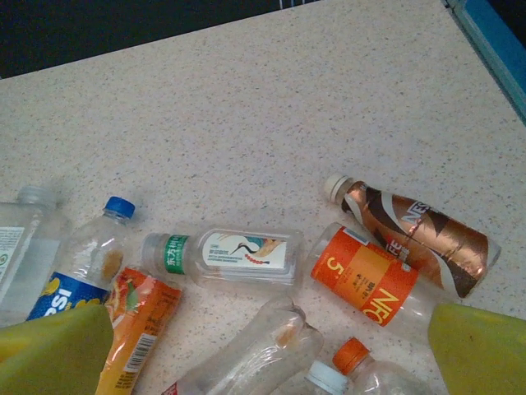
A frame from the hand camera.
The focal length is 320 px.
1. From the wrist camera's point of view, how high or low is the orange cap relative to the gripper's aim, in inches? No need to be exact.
6 inches down
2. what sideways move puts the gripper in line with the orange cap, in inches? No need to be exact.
3 inches right
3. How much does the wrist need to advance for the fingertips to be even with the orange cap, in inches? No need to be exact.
5 inches
